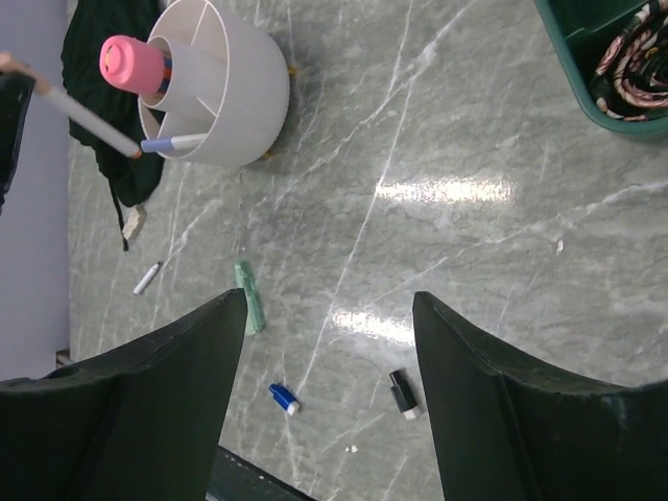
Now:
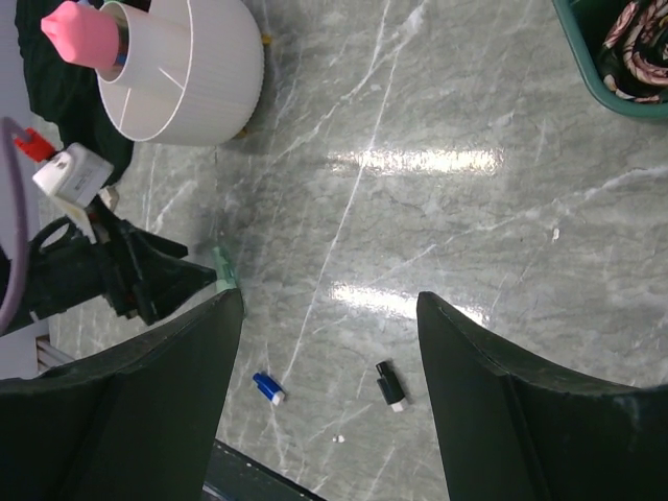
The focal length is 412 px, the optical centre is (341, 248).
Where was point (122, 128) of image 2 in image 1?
[157, 147]
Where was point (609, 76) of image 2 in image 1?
[600, 99]
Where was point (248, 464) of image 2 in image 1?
[261, 477]
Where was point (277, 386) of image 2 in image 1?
[292, 397]
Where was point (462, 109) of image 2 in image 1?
[472, 132]
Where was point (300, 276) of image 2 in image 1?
[317, 288]
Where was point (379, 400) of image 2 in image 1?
[392, 409]
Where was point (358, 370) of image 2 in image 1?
[372, 379]
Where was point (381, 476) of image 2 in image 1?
[393, 486]
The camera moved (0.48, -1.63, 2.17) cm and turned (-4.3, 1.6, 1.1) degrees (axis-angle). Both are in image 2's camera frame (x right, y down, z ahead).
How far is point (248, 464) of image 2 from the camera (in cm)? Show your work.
In image 1: (261, 477)
Lens distortion: small
Corrected for the turn = (261, 477) rotated by (4.3, -1.6, -1.1) degrees = (256, 441)
Parallax in y = 441 − 464 = -23 px
Pixels from centre = 441 − 248 = 193 px
Depth = (focal length × move down − pixels from centre × move ahead) / parallax = (412 × (-1.63) − 193 × 2.17) / (-23) = (-671.56 − 418.81) / (-23) = -1090.37 / (-23) = 47.4 cm
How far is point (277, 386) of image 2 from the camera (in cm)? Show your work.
In image 1: (292, 397)
Lens distortion: small
Corrected for the turn = (292, 397) rotated by (4.3, -1.6, -1.1) degrees = (284, 364)
Parallax in y = 364 − 386 = -22 px
Pixels from centre = 364 − 248 = 116 px
Depth = (focal length × move down − pixels from centre × move ahead) / parallax = (412 × (-1.63) − 116 × 2.17) / (-22) = (-671.56 − 251.72) / (-22) = -923.28 / (-22) = 42.0 cm
